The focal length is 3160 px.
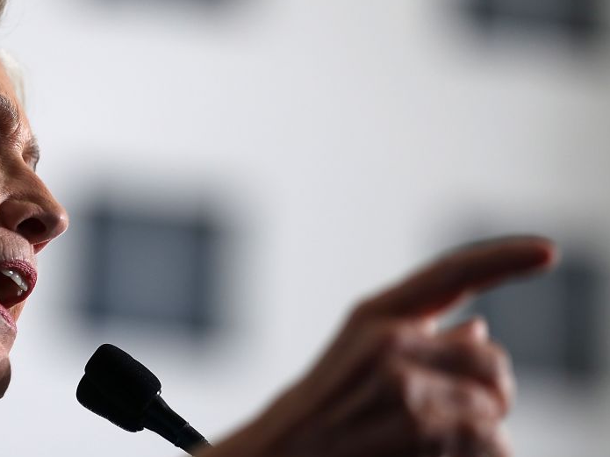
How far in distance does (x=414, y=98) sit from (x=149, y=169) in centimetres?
202

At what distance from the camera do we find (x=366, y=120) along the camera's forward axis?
18615 mm

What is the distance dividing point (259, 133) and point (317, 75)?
538 millimetres

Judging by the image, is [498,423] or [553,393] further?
[553,393]

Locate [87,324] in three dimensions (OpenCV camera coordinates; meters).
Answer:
(-1.17, 0.51, 16.92)

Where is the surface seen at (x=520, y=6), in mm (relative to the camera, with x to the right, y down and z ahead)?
(1283, -1320, 18864)

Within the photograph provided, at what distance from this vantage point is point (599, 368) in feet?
61.5

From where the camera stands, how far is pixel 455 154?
61.8ft

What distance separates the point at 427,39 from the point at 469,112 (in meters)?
0.58

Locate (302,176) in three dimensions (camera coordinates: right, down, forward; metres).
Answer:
(-0.02, -0.30, 18.34)

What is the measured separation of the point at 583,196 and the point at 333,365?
17199mm

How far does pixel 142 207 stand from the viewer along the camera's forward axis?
17359 mm

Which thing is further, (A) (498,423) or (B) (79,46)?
(B) (79,46)

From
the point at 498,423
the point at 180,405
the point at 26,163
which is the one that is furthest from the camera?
the point at 180,405

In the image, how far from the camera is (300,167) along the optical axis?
18322 mm

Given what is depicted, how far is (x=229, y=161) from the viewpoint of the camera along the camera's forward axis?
1794 centimetres

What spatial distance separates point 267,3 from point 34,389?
276cm

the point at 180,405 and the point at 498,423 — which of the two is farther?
the point at 180,405

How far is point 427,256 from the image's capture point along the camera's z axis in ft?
61.3

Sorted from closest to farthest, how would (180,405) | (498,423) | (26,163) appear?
(498,423), (26,163), (180,405)

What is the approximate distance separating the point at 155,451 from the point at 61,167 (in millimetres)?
1665

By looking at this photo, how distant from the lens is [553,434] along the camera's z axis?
18.7 meters

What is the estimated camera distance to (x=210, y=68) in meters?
17.9
